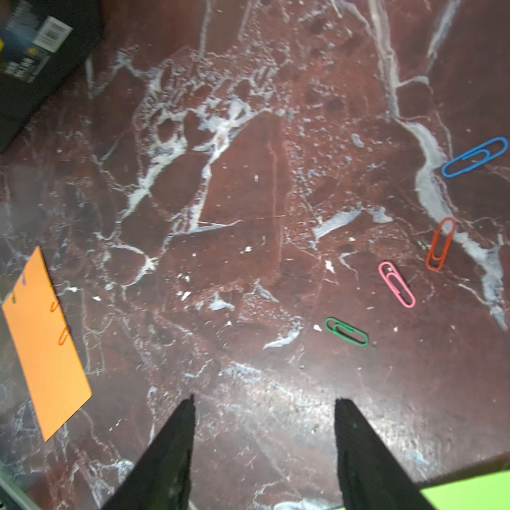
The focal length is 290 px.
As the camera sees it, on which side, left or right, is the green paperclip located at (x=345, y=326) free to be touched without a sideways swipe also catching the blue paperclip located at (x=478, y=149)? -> left
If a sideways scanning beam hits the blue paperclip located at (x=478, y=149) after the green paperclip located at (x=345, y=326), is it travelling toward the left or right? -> right
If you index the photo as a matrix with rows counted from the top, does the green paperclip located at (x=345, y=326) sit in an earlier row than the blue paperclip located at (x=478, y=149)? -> no
